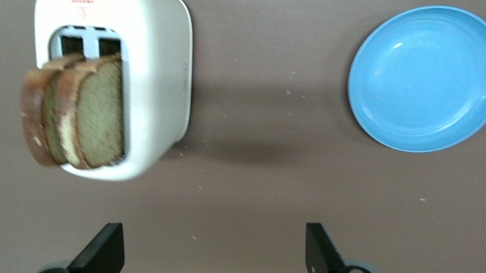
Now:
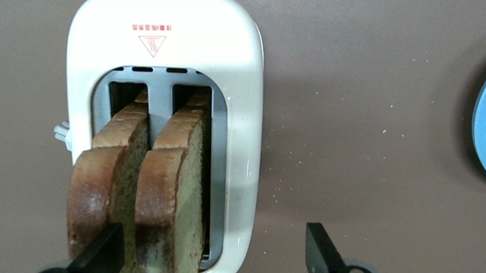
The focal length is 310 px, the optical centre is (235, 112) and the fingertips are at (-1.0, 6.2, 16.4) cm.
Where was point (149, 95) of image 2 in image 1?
[84, 45]
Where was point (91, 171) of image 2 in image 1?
[35, 77]
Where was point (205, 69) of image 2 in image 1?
[115, 28]
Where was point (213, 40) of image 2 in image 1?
[118, 10]
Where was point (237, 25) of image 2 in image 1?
[132, 0]
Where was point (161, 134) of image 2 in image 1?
[82, 64]
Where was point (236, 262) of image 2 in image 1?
[141, 158]
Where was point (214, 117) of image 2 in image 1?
[123, 59]
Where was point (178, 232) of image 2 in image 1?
[83, 116]
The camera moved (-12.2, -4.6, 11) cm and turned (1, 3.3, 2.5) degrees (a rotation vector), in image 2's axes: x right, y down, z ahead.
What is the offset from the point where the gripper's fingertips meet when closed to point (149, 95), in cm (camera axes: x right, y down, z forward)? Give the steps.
Same point in image 1: (84, 45)
Lens distortion: small
Corrected for the turn = (84, 45) rotated by (-1, -3.3, -2.5) degrees = (59, 56)
Shift in x = 59 − 149 = -90 px
Pixels from centre = 59 − 235 = -176 px
Depth = (focal length × move right − pixels from centre × move ahead) ÷ shift = (310 × (-12.2) − (-176) × 11) ÷ (-90) = (-3782 − (-1936)) ÷ (-90) = -1846 ÷ (-90) = 20.5 cm
Right of the camera = (x − centre x) × depth ÷ focal length = (149 − 235) × 20.5 ÷ 310 = -5.7 cm
Down from the camera = (y − centre y) × depth ÷ focal length = (95 − 112) × 20.5 ÷ 310 = -1.1 cm
From the fingertips = (right, down, depth) − fingertips = (-5.7, -1.1, 20.5) − (-1.0, 6.2, 16.4) = (-4.7, -7.3, 4.1) cm
Between the fingers? no
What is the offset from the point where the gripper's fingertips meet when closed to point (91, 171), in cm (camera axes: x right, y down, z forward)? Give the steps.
Same point in image 1: (35, 77)
Lens distortion: small
Corrected for the turn = (35, 77) rotated by (-1, -3.3, -2.5) degrees = (8, 91)
Shift in x = 8 − 91 = -83 px
Pixels from centre = 8 − 235 = -227 px
Depth = (focal length × move right − pixels from centre × move ahead) ÷ shift = (310 × (-12.2) − (-227) × 11) ÷ (-83) = (-3782 − (-2497)) ÷ (-83) = -1285 ÷ (-83) = 15.5 cm
Right of the camera = (x − centre x) × depth ÷ focal length = (91 − 235) × 15.5 ÷ 310 = -7.2 cm
Down from the camera = (y − centre y) × depth ÷ focal length = (171 − 112) × 15.5 ÷ 310 = 3.0 cm
From the fingertips = (right, down, depth) − fingertips = (-7.2, 3.0, 15.5) − (-1.0, 6.2, 16.4) = (-6.2, -3.2, -0.9) cm
Between the fingers? no
